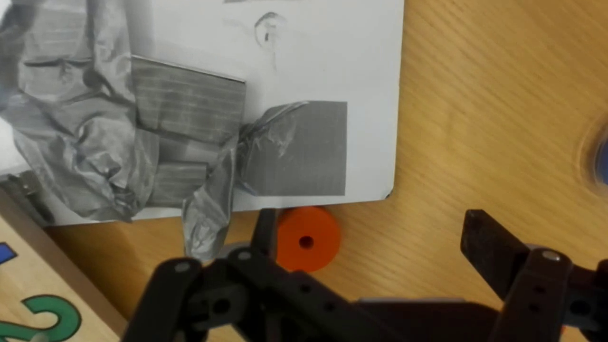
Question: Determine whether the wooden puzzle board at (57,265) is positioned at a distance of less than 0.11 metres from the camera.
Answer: No.

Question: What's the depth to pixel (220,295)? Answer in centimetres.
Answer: 11.2

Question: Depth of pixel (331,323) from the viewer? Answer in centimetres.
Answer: 7.9

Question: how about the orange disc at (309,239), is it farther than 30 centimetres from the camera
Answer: No.

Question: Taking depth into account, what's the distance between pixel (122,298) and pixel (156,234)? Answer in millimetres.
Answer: 40

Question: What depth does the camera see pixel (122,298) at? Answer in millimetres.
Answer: 178

